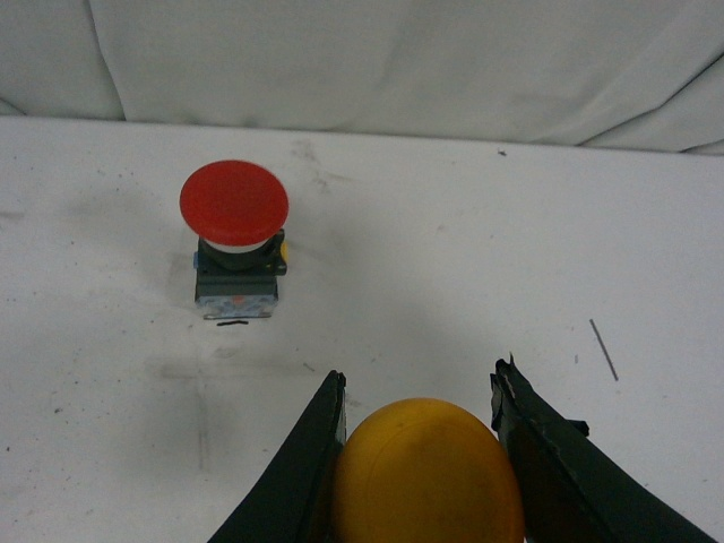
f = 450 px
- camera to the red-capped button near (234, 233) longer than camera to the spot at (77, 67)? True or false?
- False.
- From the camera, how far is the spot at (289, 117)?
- 27.0 cm.
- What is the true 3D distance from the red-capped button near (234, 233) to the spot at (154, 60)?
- 12.2 cm.
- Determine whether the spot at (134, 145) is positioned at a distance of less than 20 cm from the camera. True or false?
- False.
